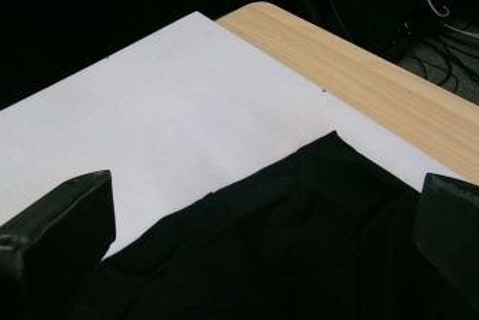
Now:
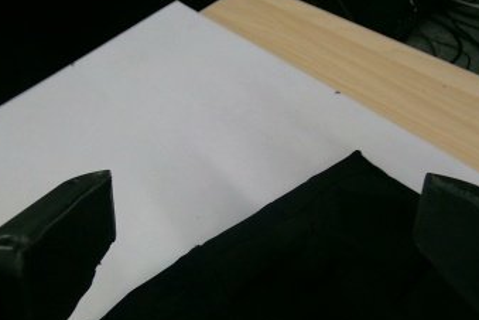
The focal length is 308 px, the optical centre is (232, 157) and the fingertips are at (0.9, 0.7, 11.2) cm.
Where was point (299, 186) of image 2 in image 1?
[289, 155]
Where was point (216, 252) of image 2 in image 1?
[225, 197]
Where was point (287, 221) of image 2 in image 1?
[278, 178]
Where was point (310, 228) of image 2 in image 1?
[295, 183]
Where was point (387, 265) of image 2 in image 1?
[350, 210]
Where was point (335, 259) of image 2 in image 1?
[312, 205]
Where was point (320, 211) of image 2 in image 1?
[302, 172]
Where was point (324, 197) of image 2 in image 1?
[306, 162]
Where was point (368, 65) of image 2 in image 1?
[351, 72]
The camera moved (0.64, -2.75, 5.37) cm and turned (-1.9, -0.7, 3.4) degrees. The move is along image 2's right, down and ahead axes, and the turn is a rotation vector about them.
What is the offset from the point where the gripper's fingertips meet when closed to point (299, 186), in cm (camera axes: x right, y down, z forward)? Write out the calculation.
In image 1: (289, 155)
Lens distortion: small
Without the rotation = (289, 155) rotated by (1.9, 0.7, -3.4) degrees = (292, 141)
Parallax in y = 141 − 186 = -45 px
Pixels from centre = 141 − 157 = -16 px
Depth = (focal length × move down − pixels from centre × move ahead) ÷ parallax = (308 × (-2.75) − (-16) × 5.37) ÷ (-45) = (-847 − (-85.92)) ÷ (-45) = -761.08 ÷ (-45) = 16.9 cm
Right of the camera = (x − centre x) × depth ÷ focal length = (299 − 232) × 16.9 ÷ 308 = 3.7 cm
Down from the camera = (y − centre y) × depth ÷ focal length = (186 − 157) × 16.9 ÷ 308 = 1.6 cm
From the fingertips = (right, down, depth) − fingertips = (3.7, 1.6, 16.9) − (0.9, 0.7, 11.2) = (2.8, 0.9, 5.7) cm
Would the fingertips close on that exact spot? no
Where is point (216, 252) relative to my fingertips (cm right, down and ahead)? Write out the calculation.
In image 1: (225, 197)
Lens distortion: small
Without the rotation = (225, 197) rotated by (1.9, 0.7, -3.4) degrees = (231, 187)
Parallax in y = 187 − 252 = -65 px
Pixels from centre = 187 − 157 = 30 px
Depth = (focal length × move down − pixels from centre × move ahead) ÷ parallax = (308 × (-2.75) − 30 × 5.37) ÷ (-65) = (-847 − 161.1) ÷ (-65) = -1008.1 ÷ (-65) = 15.5 cm
Right of the camera = (x − centre x) × depth ÷ focal length = (216 − 232) × 15.5 ÷ 308 = -0.8 cm
Down from the camera = (y − centre y) × depth ÷ focal length = (252 − 157) × 15.5 ÷ 308 = 4.8 cm
From the fingertips = (right, down, depth) − fingertips = (-0.8, 4.8, 15.5) − (0.9, 0.7, 11.2) = (-1.7, 4.1, 4.3) cm
Would the fingertips close on that exact spot? no
